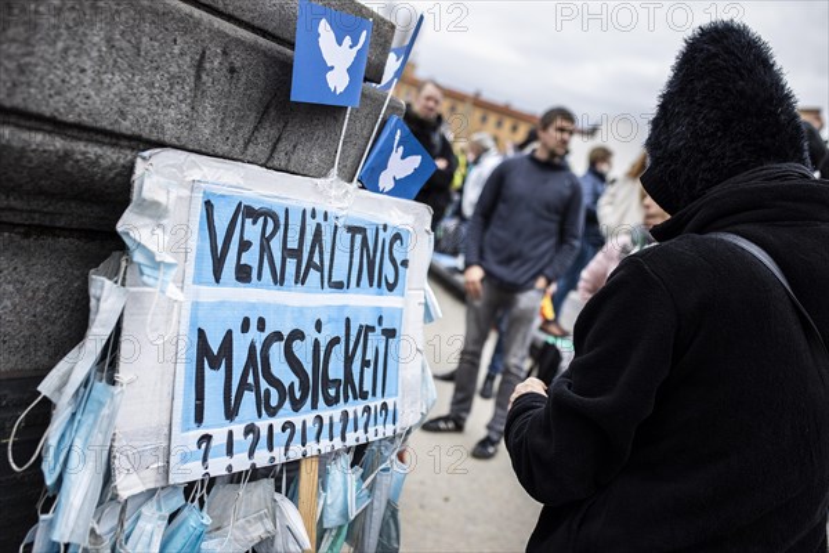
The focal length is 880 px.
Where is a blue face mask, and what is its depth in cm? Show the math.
Location: (91, 466)
Endpoints: (67, 542), (107, 385)
Size in pixels = sqrt((107 - 67)^2 + (542 - 385)^2) = 162 px
True size: about 18.4 cm
Depth = focal length * true size / size in pixels = 880 * 18.4 / 162 = 100.0 cm
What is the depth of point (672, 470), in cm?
96.9
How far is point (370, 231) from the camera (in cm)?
129.7
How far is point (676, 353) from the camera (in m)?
0.954
